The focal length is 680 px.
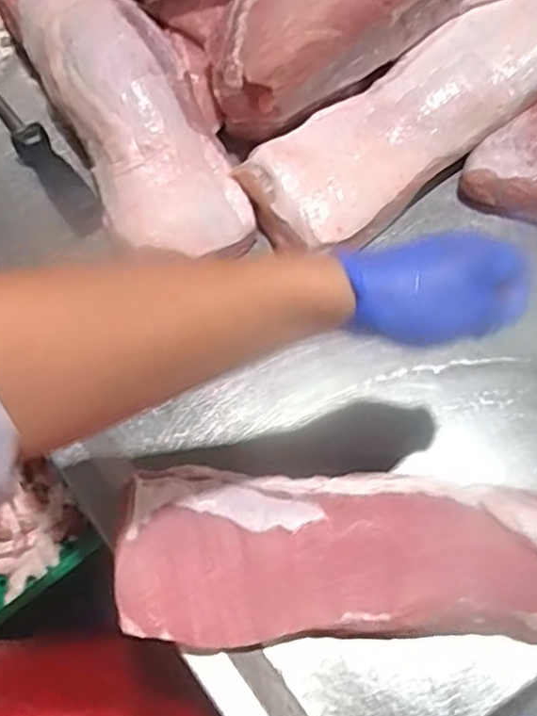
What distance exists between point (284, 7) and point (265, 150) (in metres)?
0.12

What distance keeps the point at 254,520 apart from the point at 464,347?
0.26 metres

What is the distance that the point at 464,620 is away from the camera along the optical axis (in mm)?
505

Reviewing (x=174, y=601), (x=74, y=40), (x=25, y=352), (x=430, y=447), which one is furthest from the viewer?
(x=74, y=40)

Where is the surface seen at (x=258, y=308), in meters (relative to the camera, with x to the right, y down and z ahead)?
(-0.005, -0.025, 0.348)

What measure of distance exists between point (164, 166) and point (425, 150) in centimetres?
25.4

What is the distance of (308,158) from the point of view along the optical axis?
25.94 inches

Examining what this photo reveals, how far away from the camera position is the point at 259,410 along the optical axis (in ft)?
2.02

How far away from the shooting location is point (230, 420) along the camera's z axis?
61.4cm

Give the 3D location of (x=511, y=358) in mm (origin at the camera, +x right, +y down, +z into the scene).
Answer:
(226, 1, 618)

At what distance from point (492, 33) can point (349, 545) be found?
519 millimetres

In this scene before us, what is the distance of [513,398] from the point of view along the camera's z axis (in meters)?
0.61

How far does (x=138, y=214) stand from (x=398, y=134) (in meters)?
0.26

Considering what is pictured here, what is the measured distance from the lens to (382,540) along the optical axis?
512mm

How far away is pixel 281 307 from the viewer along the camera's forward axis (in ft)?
1.16

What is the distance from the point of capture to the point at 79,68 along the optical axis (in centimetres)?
67.9

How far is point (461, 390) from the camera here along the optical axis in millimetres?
612

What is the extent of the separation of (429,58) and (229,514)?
1.574 feet

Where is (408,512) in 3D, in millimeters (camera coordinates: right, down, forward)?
(109, 121, 521)

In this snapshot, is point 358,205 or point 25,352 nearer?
point 25,352

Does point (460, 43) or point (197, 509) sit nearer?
point (197, 509)

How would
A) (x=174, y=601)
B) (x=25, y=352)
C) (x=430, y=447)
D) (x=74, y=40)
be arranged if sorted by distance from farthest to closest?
(x=74, y=40) > (x=430, y=447) > (x=174, y=601) > (x=25, y=352)

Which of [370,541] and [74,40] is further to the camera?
[74,40]
